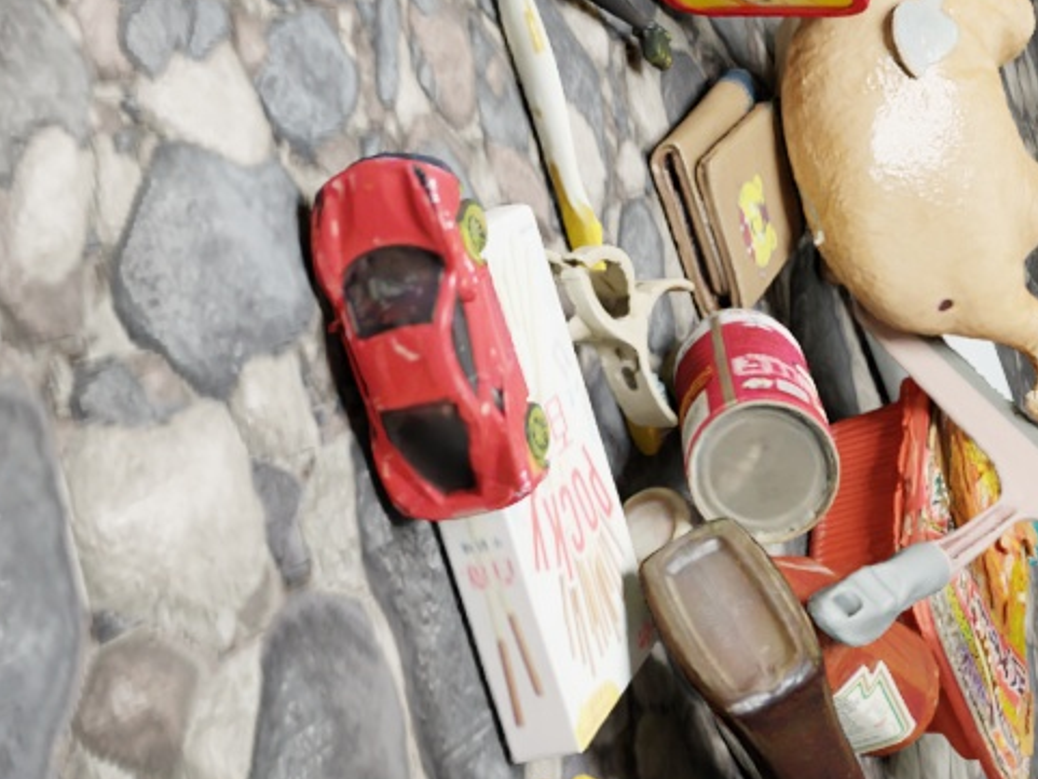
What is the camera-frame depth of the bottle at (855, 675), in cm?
77.1
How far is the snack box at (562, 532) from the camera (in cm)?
62.2
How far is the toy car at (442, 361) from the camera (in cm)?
55.5
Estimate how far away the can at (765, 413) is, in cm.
74.4
